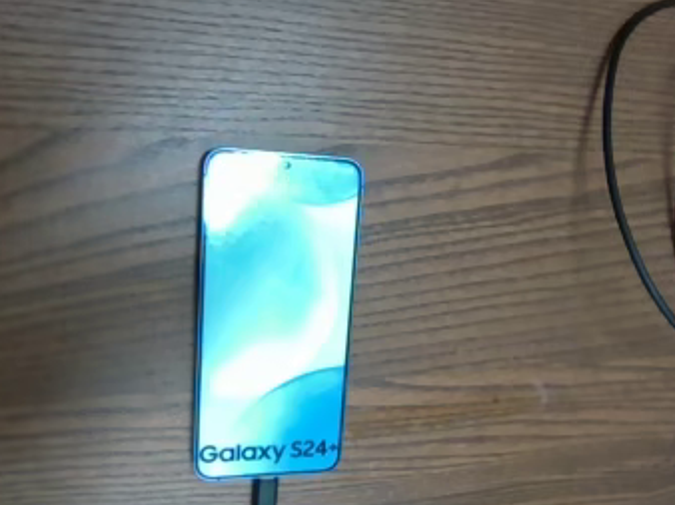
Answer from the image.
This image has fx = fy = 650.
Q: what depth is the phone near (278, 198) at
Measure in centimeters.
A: 29.9 centimeters
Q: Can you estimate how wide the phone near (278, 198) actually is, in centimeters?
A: 7.5 centimeters
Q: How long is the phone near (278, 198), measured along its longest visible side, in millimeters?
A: 156 millimeters
